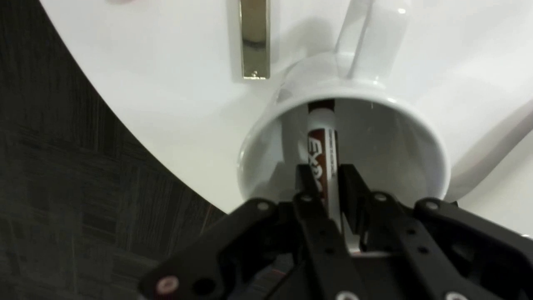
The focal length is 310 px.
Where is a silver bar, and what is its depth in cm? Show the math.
Pixel: (250, 40)
Opposite edges: (241, 39), (269, 39)
Size in pixels = 269 - 241 = 28 px
Physical size ≈ 1.7 cm
Depth = focal length × physical size / size in pixels = 310 × 1.7 / 28 = 18.8 cm
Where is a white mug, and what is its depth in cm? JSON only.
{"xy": [391, 146], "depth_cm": 18.7}
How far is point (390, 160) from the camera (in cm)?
18.4
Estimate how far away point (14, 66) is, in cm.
106.3
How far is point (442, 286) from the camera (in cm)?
7.2
